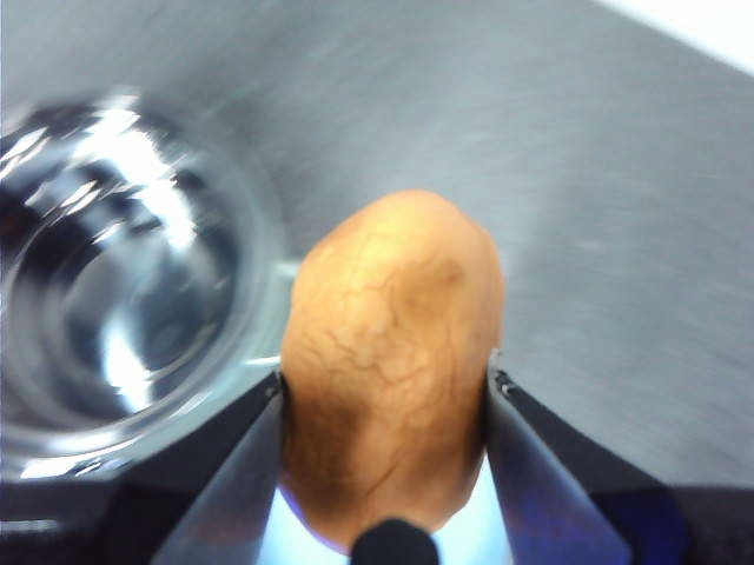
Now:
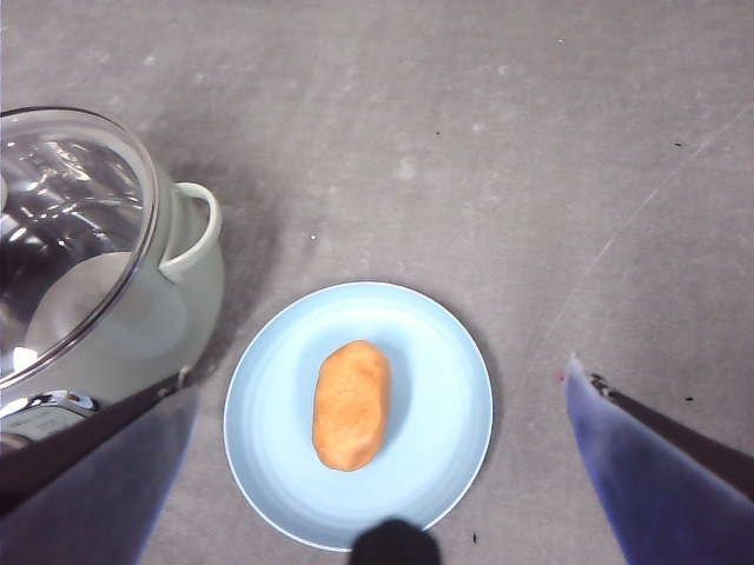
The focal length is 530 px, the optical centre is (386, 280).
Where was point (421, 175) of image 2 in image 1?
[519, 276]
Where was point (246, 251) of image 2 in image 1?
hidden
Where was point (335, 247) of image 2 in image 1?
hidden
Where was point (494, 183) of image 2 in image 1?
[587, 315]
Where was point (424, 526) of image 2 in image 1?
out of view
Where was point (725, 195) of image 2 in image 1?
out of view
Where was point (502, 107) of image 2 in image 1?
[626, 229]
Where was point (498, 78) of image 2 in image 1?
[635, 192]
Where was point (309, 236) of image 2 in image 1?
hidden
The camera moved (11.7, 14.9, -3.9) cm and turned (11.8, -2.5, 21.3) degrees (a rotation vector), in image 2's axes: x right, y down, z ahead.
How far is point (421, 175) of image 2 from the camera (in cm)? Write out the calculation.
Same point in image 1: (519, 276)
Lens distortion: small
Without the rotation = (519, 276) rotated by (-11.8, 2.5, -21.3) degrees = (554, 331)
Parallax in y = 331 - 175 = 156 px
Pixels from centre = 331 - 280 = 51 px
Depth = (focal length · move down - pixels from centre · move ahead) / parallax = (530 · 14.9 - 51 · (-3.9)) / 156 = (7897 - (-198.9)) / 156 = 8095.9 / 156 = 51.9 cm
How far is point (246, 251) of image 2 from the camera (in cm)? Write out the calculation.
Same point in image 1: hidden, so can't triangulate
Depth ≈ 50.0 cm
